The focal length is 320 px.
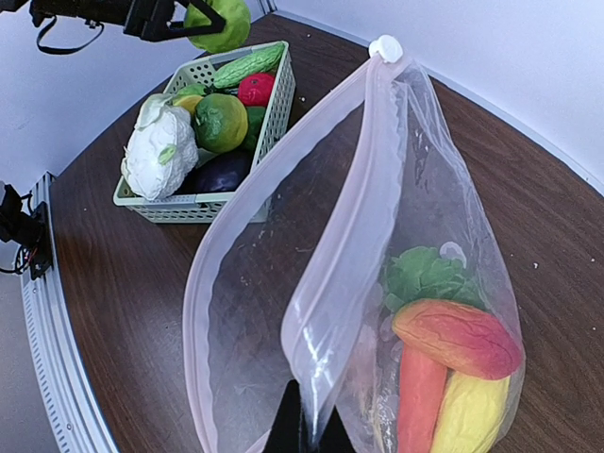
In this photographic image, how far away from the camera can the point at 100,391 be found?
0.34 m

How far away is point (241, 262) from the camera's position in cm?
39.8

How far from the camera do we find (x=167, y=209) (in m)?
0.38

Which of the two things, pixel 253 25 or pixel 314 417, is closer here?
pixel 314 417

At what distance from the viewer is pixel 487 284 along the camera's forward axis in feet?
1.00

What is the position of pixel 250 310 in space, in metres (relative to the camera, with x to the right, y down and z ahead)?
(-0.067, 0.104, 0.372)

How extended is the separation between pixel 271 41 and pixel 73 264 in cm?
59.0

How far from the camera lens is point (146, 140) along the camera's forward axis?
0.32 m

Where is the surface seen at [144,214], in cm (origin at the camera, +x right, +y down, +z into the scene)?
(-22.9, -1.4, 41.5)

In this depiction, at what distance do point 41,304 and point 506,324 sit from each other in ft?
2.32

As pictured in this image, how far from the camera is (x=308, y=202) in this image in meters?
0.41

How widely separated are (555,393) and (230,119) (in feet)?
1.52

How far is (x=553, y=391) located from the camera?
0.23m

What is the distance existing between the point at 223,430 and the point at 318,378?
1.022 feet

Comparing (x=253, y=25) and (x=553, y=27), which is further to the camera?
(x=253, y=25)

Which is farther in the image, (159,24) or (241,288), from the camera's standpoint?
(241,288)

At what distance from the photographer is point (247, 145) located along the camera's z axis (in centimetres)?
38.4
